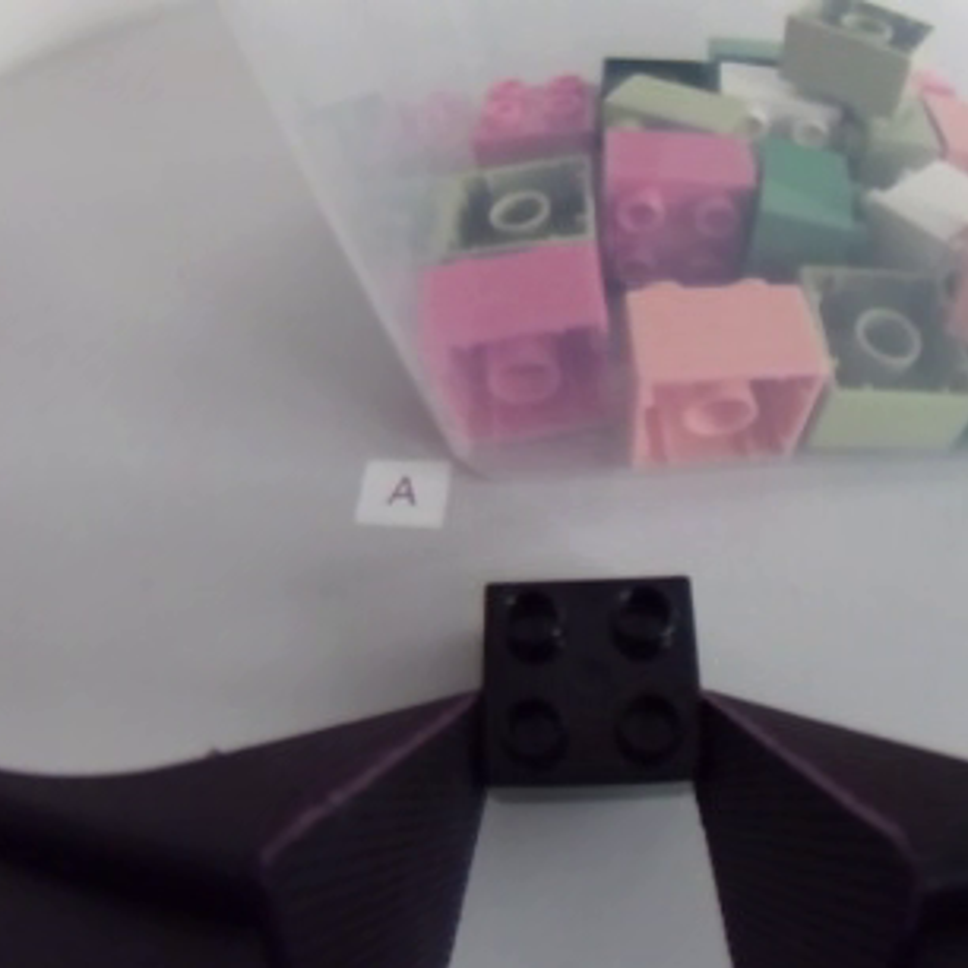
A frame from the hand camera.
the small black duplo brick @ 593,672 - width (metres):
0.03
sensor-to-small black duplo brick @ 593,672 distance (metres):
0.10
